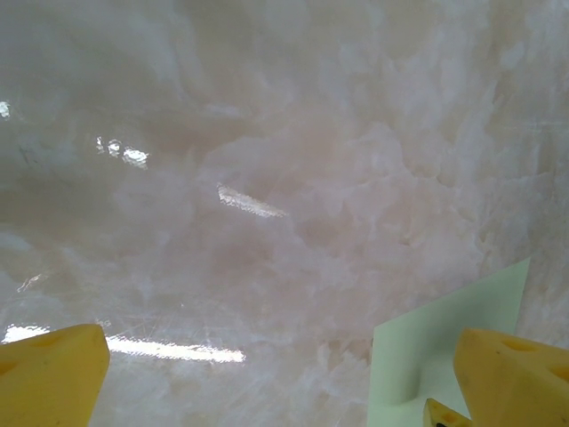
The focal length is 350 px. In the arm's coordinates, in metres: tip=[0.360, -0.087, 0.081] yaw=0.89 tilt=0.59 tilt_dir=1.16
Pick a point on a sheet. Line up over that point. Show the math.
Sheet: at (444, 334)
Spot straight below the gripper: (194, 255)
Offset right in the image ~ 0.189 m
Offset up in the image ~ -0.108 m
Image right, in the arm's axes = (cos(yaw), sin(yaw)) = (cos(0.89), sin(0.89)) = (0.629, 0.777)
Image up, in the arm's axes = (-sin(yaw), cos(yaw)) = (-0.777, 0.629)
Move = offset right * image right + offset up * image up = 0.189 * (0.629, 0.777) + (-0.108) * (-0.777, 0.629) = (0.203, 0.079) m
Goal = tip + move = (0.360, -0.087) + (0.203, 0.079) = (0.563, -0.008) m
Length of the move = sqrt(0.203**2 + 0.079**2) = 0.218 m
Lined up to begin with (within 0.02 m)? 0.218 >= 0.02, so no
